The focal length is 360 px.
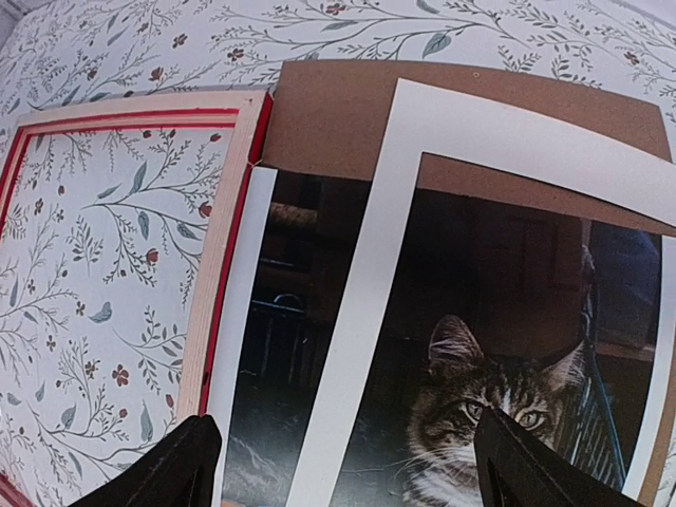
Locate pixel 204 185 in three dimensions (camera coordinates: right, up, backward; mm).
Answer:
(-95, 46, -237)

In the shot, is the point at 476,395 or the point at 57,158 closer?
the point at 476,395

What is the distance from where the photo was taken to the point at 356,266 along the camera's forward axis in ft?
0.673

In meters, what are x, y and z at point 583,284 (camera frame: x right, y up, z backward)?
(0.148, -0.020, -0.184)

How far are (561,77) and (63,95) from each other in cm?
48.2

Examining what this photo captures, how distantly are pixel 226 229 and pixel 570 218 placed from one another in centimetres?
21.2

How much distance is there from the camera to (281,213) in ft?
0.712

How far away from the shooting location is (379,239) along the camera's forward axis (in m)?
0.206

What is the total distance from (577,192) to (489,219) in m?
0.066

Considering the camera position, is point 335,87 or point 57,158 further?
point 57,158

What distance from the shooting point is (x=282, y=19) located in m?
0.257

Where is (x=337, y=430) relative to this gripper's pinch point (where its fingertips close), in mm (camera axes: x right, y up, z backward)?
(-3, -51, -97)

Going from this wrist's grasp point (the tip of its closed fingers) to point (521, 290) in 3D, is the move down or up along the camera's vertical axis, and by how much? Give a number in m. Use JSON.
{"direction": "up", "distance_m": 0.029}

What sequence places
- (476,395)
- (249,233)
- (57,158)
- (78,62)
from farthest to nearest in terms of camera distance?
(78,62)
(57,158)
(249,233)
(476,395)

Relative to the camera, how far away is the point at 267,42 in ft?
0.831

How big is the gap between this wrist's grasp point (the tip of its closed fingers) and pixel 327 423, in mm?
109

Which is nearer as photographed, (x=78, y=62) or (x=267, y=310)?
(x=267, y=310)

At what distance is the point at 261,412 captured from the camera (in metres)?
0.197

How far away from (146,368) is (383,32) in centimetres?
30.3

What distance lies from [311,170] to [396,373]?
0.131 meters

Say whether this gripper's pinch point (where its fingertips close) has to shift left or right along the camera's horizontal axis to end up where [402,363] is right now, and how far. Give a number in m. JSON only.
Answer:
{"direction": "right", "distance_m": 0.034}

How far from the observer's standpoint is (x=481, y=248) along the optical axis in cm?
19.7

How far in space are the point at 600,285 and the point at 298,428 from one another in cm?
20.3

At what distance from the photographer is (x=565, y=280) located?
0.611 feet

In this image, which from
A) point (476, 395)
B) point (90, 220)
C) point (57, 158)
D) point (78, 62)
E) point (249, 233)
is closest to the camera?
point (476, 395)

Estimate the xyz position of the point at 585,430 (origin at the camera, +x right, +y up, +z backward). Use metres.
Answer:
(0.152, -0.110, -0.167)

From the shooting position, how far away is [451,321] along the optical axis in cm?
19.3
